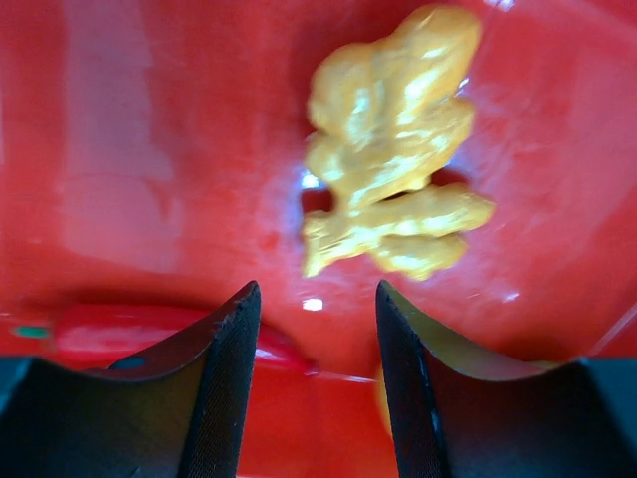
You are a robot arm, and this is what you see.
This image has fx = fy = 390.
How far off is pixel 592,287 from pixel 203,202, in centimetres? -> 25.0 cm.
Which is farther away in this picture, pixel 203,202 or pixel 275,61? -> Pixel 203,202.
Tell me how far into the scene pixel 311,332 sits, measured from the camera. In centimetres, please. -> 25.2 cm.
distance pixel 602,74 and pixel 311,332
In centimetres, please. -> 20.7 cm.
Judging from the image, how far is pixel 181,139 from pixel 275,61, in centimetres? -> 5.6 cm.
